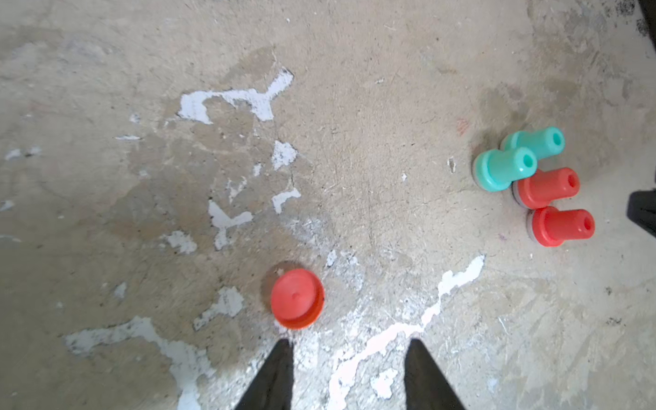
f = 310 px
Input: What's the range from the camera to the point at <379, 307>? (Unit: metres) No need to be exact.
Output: The point at <379, 307> sits about 0.18 metres away.
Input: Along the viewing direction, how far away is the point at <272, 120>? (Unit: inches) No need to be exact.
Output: The point at <272, 120> sits about 7 inches away.
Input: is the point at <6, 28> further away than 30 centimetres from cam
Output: No
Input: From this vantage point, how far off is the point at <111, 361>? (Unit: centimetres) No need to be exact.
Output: Roughly 14 centimetres from the viewpoint.
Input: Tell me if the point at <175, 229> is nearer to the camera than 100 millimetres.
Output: No
